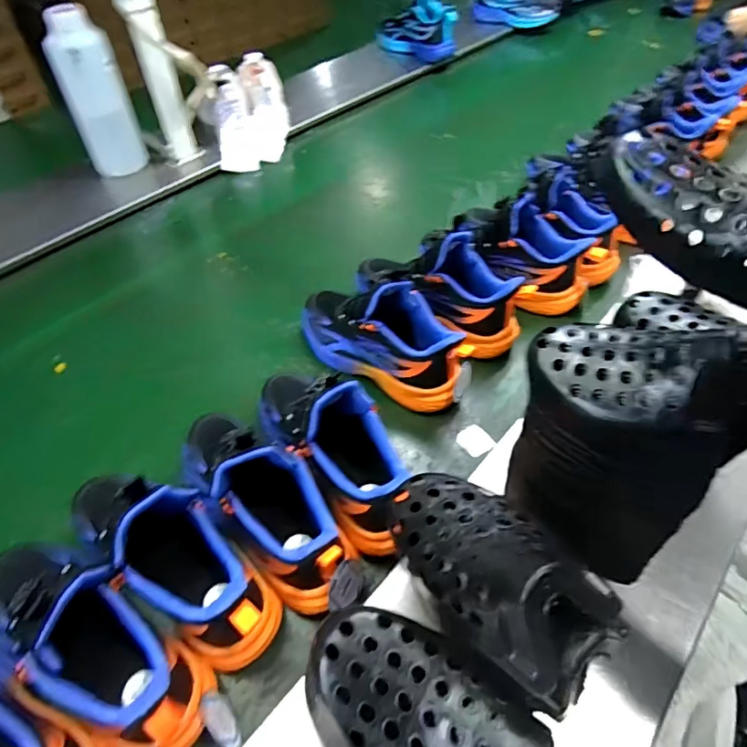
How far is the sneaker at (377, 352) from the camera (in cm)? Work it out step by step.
Opposite edges: (309, 297), (468, 382)
Real size across the line of sight ≈ 22.0 cm
Size in the image = √((468 − 309)² + (382 − 297)²) = 180 px
Focal length ≈ 520 px
Depth = focal length × real size / size in the image = 520 × 22.0 / 180 = 63.6 cm
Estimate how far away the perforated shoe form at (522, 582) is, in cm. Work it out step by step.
Opposite edges: (397, 491), (591, 663)
Real size across the line of sight ≈ 15.0 cm
Size in the image = √((591 − 397)² + (663 − 491)²) = 259 px
Depth = focal length × real size / size in the image = 520 × 15.0 / 259 = 30.1 cm
